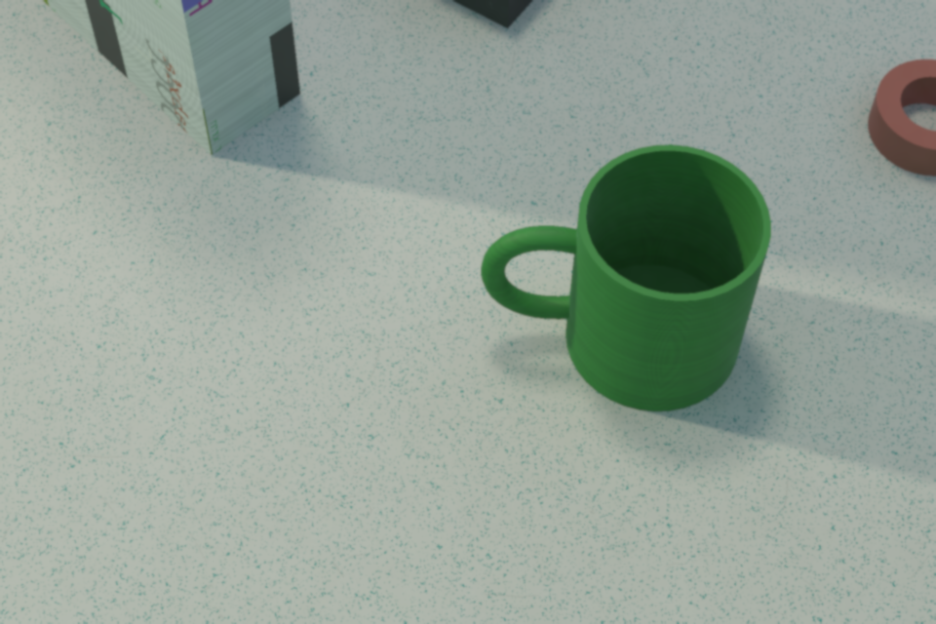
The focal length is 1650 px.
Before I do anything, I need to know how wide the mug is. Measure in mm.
Roughly 106 mm

